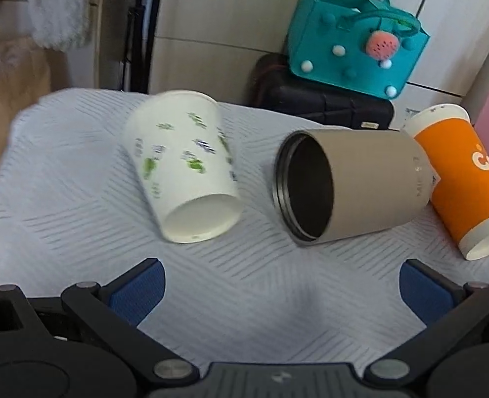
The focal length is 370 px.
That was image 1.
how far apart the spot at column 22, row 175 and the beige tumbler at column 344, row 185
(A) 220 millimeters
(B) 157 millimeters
A

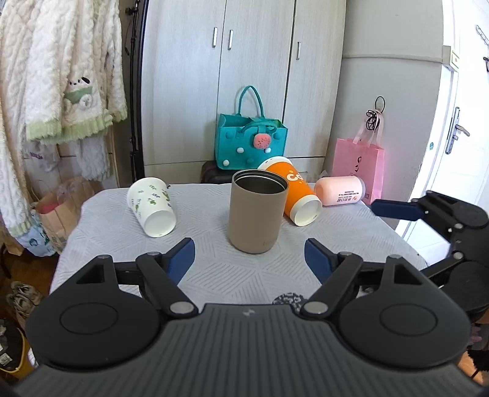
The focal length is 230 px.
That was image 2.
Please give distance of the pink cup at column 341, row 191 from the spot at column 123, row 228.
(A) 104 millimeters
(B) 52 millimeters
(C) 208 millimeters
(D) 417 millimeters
D

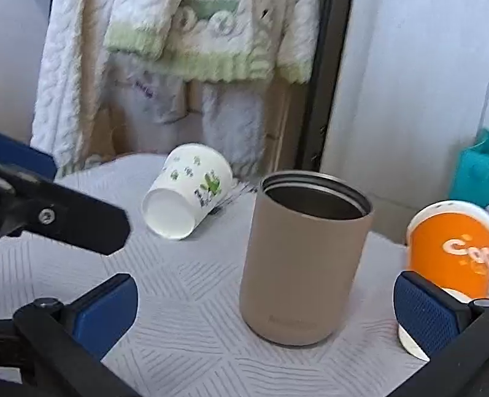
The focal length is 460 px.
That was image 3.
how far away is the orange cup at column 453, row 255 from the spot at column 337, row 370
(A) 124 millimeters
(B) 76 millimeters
A

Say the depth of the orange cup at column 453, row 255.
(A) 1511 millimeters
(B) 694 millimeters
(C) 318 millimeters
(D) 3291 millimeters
C

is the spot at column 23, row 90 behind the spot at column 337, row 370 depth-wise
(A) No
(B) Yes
B

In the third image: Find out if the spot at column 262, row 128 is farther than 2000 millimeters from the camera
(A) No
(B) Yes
A

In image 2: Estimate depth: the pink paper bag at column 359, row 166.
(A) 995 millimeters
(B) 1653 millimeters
A

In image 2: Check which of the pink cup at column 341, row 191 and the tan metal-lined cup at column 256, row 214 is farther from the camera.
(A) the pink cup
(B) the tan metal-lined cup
A

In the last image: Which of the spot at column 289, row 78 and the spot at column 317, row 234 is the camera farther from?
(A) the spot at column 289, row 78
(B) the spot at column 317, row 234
A

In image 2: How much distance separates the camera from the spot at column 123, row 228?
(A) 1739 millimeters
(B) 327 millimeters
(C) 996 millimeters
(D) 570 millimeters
B

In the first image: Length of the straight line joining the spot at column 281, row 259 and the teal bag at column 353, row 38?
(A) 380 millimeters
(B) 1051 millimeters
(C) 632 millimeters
C

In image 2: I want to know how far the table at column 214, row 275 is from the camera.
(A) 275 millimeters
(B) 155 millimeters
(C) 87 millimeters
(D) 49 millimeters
A

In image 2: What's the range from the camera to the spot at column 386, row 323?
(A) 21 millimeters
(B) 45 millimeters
B

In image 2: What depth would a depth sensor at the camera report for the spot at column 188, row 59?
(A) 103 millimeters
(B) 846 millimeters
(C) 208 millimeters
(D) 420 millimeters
B

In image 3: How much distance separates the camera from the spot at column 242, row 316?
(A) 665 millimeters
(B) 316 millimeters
B

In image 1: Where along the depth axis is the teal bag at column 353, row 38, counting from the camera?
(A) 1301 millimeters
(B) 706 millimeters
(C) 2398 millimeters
B

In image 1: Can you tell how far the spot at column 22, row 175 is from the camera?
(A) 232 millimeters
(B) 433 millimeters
A

